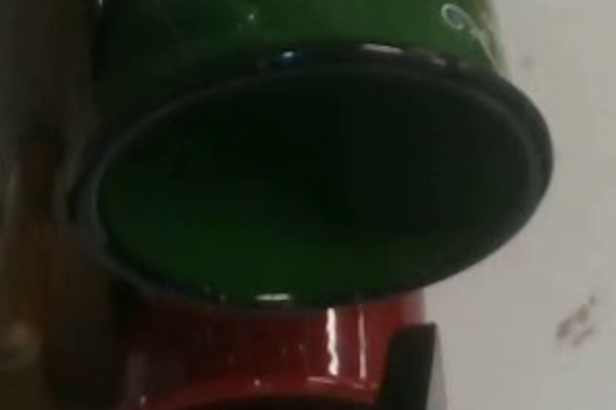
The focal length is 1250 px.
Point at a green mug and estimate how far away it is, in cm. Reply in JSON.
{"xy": [317, 138], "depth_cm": 29.4}
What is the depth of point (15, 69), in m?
0.229
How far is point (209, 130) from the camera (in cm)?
28.5
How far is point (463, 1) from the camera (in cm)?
23.0
